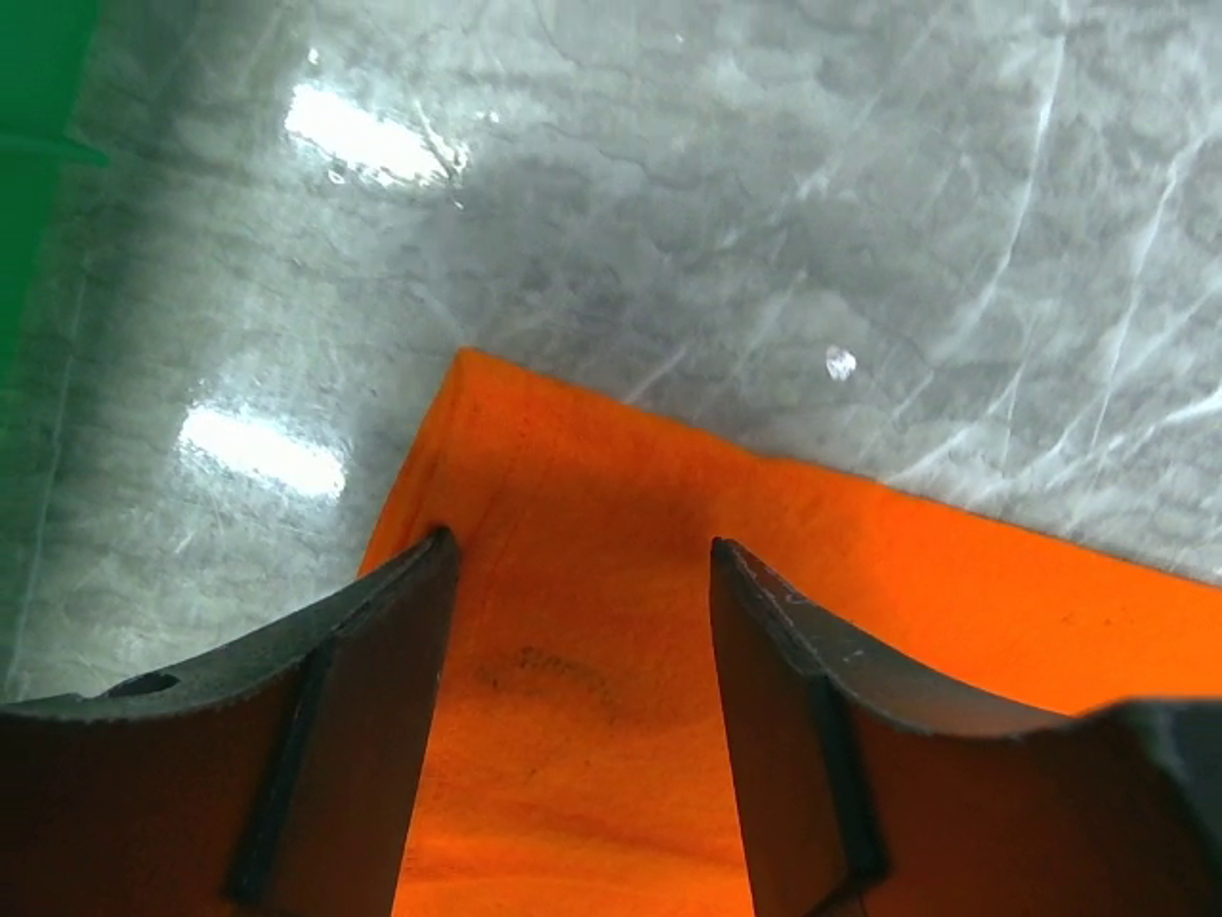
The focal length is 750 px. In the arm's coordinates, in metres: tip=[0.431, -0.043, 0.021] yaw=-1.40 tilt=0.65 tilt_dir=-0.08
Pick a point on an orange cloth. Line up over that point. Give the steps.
Orange cloth: at (575, 767)
Going straight down, the gripper lands at: (576, 546)
Gap right in the picture ≈ 0.000 m
Gap up in the picture ≈ -0.055 m
Picture right, in the arm's axes = (cos(yaw), sin(yaw)) = (cos(-1.40), sin(-1.40)) = (0.170, -0.985)
Picture up, in the arm's axes = (-sin(yaw), cos(yaw)) = (0.985, 0.170)
Move = gap right × picture right + gap up × picture up = 0.000 × (0.170, -0.985) + (-0.055) × (0.985, 0.170) = (-0.054, -0.009) m
Target = tip + move = (0.431, -0.043) + (-0.054, -0.009) = (0.377, -0.052) m
Distance to move = √((-0.054)² + (-0.009)²) = 0.055 m
Lined up already (within 0.02 m)? 0.055 ≥ 0.02, so no
